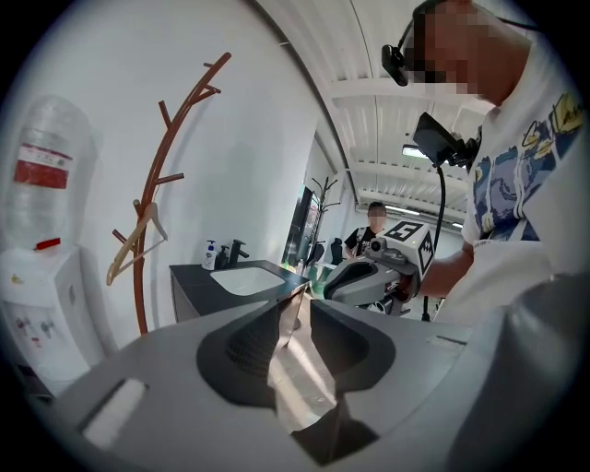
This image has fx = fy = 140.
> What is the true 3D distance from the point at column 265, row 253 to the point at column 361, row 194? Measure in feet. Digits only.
12.4
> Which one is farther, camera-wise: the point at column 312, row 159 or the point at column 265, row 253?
point at column 312, row 159
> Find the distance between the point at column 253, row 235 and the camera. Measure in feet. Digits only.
3.5
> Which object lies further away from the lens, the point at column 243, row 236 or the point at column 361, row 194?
point at column 361, row 194
